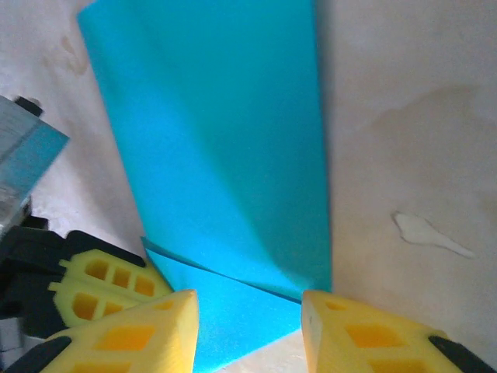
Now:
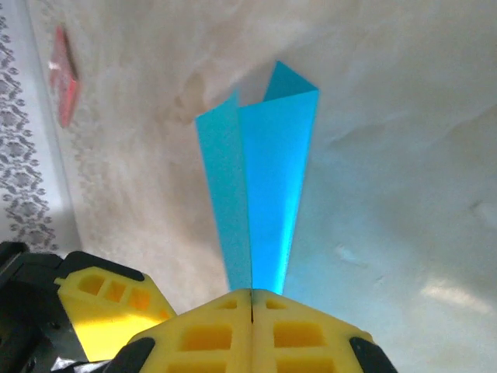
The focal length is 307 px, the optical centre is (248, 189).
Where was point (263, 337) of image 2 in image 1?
on the gripper
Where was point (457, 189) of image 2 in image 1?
[379, 192]
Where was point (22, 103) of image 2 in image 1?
out of view
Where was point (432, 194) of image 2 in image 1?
[350, 195]
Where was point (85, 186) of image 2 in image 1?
out of view
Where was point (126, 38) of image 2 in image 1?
out of view
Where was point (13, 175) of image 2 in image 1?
out of view
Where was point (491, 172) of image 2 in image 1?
[419, 177]
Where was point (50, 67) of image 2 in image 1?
out of view
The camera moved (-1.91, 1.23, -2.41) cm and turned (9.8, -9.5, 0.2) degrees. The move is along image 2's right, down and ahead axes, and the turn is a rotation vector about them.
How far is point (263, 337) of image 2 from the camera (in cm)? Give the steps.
In image 1: it moves with the camera, so can't triangulate
Depth by eye ≈ 6.4 cm
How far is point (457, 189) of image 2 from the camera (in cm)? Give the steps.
In image 1: (379, 192)
Lens distortion: small
With the camera's turn undone = (379, 192) rotated by (-9.8, 9.5, -0.2) degrees = (448, 247)
Shift in y = 247 − 189 = 58 px
Pixels from centre = 247 − 189 = 58 px
Depth = (focal length × move down − pixels from centre × move ahead) ÷ shift = (307 × 1.23 − 58 × (-2.41)) ÷ 58 = (377.61 − (-139.78)) ÷ 58 = 517.39 ÷ 58 = 8.9 cm
